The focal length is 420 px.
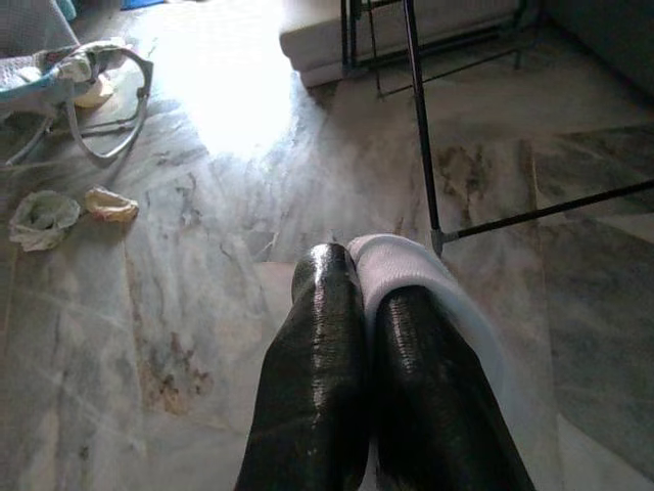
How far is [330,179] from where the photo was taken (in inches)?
42.18

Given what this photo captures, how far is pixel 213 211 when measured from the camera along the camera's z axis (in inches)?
42.05

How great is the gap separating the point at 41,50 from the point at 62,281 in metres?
0.997

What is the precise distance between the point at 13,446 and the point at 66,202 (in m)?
0.649

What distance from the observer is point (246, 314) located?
86.2cm

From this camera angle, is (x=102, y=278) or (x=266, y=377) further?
(x=102, y=278)

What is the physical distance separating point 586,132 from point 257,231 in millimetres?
850

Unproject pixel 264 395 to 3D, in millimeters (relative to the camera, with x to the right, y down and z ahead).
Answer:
(-10, 22, 60)

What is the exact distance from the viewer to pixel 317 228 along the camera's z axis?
97.5cm

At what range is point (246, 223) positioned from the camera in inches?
40.18

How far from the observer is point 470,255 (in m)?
0.865

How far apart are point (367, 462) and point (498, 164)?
3.461 feet

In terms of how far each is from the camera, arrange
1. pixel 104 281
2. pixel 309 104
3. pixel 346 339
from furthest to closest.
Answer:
pixel 309 104, pixel 104 281, pixel 346 339

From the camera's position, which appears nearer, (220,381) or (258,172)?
(220,381)

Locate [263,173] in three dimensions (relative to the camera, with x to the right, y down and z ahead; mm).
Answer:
(-186, -194, 1131)

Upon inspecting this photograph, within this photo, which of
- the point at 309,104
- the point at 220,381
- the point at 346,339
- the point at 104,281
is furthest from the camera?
the point at 309,104

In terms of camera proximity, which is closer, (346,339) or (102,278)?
(346,339)

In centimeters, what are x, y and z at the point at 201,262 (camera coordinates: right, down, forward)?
(-30.2, 4.1, 96.7)

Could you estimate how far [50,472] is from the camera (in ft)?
2.417

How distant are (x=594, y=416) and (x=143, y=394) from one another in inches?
30.99

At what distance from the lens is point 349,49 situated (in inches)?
49.41

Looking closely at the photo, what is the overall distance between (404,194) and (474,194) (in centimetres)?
16.2

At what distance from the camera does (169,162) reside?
4.025 ft
